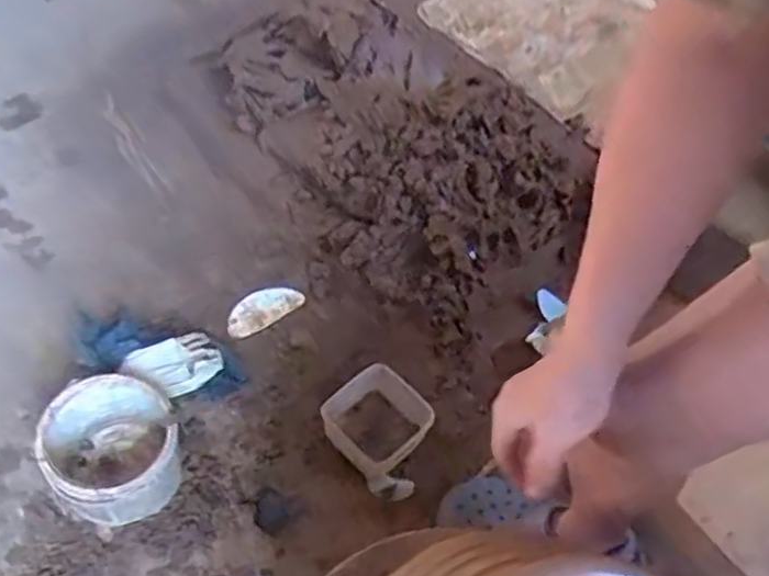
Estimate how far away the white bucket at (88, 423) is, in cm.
101.8
